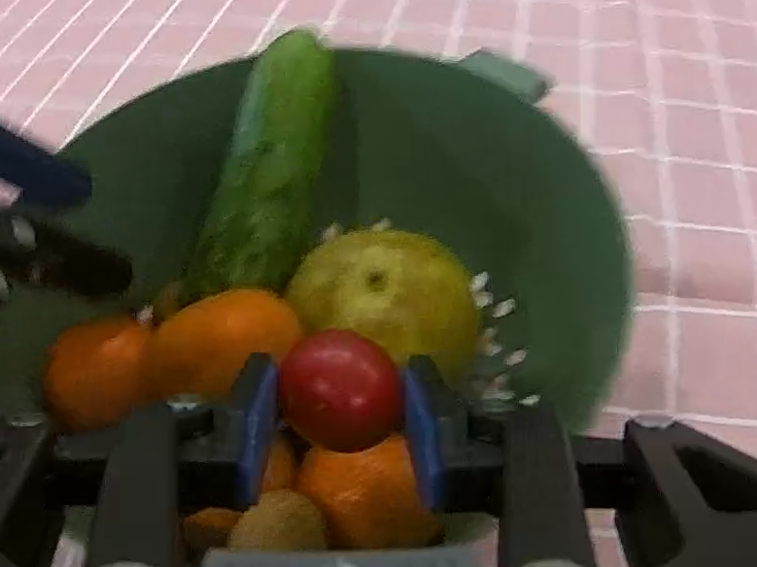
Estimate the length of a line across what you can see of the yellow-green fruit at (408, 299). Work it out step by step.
Real span ≈ 5.5 cm
Edges: (305, 260), (479, 326)
Span in the image = √((479 − 305)² + (326 − 260)²) = 186 px
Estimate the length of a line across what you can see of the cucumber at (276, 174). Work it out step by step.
Real span ≈ 3.1 cm
Edges: (225, 158), (316, 187)
Span in the image = √((316 − 225)² + (187 − 158)²) = 96 px
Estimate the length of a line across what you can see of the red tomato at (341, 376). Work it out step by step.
Real span ≈ 2.5 cm
Edges: (341, 330), (341, 451)
Span in the image = 451 − 330 = 121 px
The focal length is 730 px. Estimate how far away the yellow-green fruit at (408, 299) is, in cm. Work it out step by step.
Distance from the camera = focal length × real span ÷ span in the image = 730 × 5.5 ÷ 186 = 21.6 cm
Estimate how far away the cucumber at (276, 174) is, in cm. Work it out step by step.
Distance from the camera = focal length × real span ÷ span in the image = 730 × 3.1 ÷ 96 = 23.6 cm
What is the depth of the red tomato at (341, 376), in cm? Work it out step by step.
Distance from the camera = focal length × real span ÷ span in the image = 730 × 2.5 ÷ 121 = 15.1 cm
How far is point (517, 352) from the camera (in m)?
0.247
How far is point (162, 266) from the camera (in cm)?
27.7
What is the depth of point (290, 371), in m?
0.145
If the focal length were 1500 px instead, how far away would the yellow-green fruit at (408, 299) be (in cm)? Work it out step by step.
Distance from the camera = focal length × real span ÷ span in the image = 1500 × 5.5 ÷ 186 = 44.4 cm
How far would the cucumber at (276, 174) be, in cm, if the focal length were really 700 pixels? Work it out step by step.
Distance from the camera = focal length × real span ÷ span in the image = 700 × 3.1 ÷ 96 = 22.6 cm
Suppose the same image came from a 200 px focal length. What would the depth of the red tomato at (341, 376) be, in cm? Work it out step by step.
Distance from the camera = focal length × real span ÷ span in the image = 200 × 2.5 ÷ 121 = 4.1 cm
